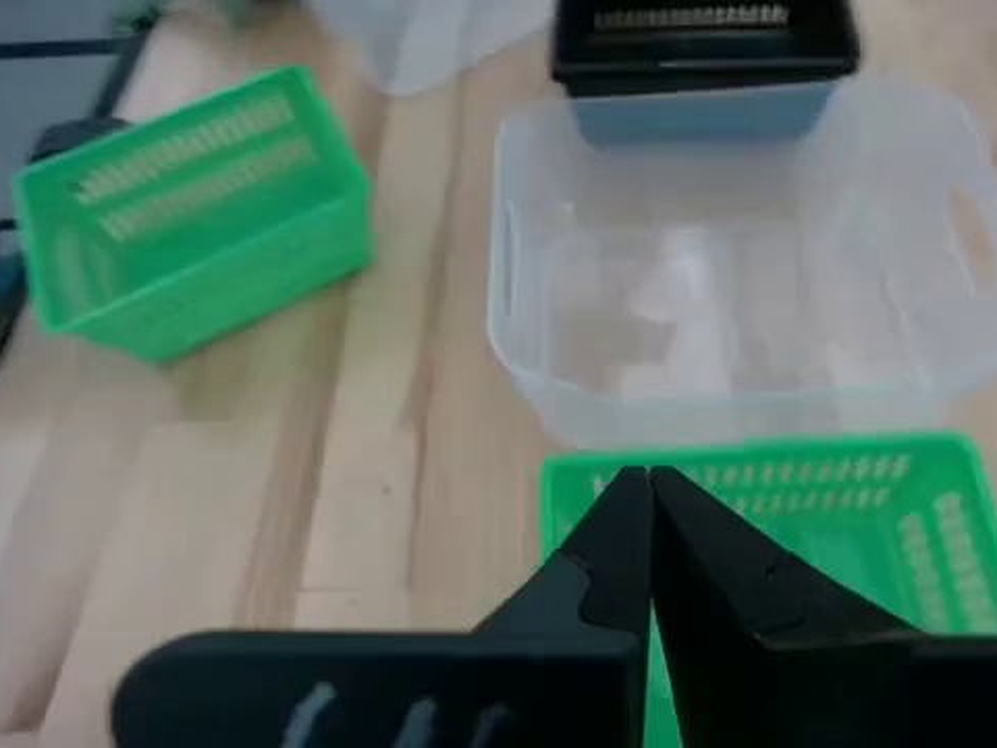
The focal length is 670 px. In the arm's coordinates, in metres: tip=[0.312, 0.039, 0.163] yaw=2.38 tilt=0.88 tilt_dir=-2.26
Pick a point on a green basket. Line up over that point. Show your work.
Green basket: pixel (806, 528)
Spot straight below the gripper: (646, 647)
Error right in the image ~ 0.064 m
Error up in the image ~ 0.042 m
Image right, in the arm's axes = (cos(yaw), sin(yaw)) = (cos(2.38), sin(2.38)) = (-0.724, 0.690)
Image up, in the arm's axes = (-sin(yaw), cos(yaw)) = (-0.690, -0.724)
Move = error right * image right + error up * image up = 0.064 * (-0.724, 0.690) + 0.042 * (-0.690, -0.724) = (-0.075, 0.014) m
Target = tip + move = (0.312, 0.039) + (-0.075, 0.014) = (0.237, 0.053) m
Distance to move = sqrt((-0.075)**2 + 0.014**2) = 0.076 m
Already lined up (within 0.02 m)? 0.076 >= 0.02, so no
